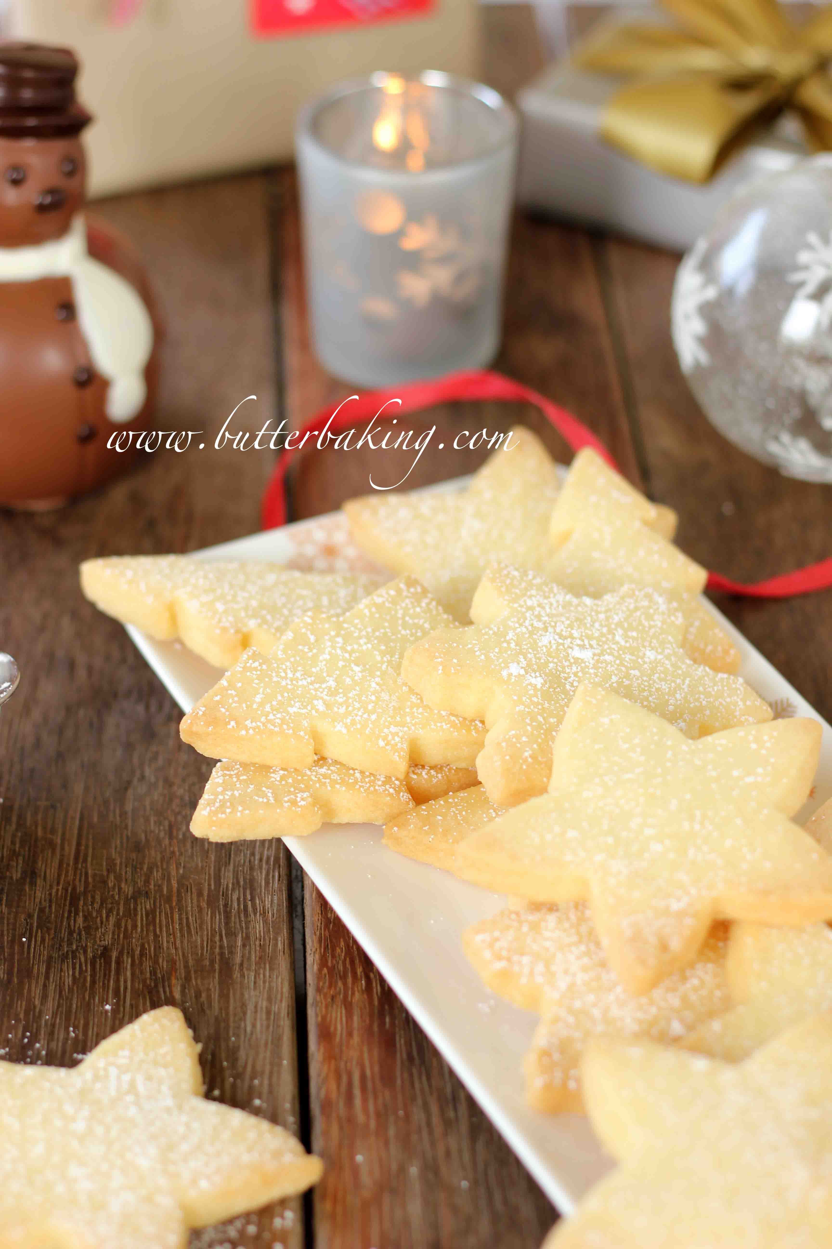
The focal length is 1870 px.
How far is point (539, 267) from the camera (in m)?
0.57
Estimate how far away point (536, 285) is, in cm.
56.6
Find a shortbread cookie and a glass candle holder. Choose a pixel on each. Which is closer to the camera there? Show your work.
Shortbread cookie: pixel (556, 661), depth ≈ 38.6 cm
Glass candle holder: pixel (406, 224), depth ≈ 49.1 cm
Compare the depths: 38.6 < 49.1
Closer: shortbread cookie
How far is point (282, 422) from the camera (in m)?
0.51
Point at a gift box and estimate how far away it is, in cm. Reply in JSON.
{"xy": [618, 175], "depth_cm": 56.3}
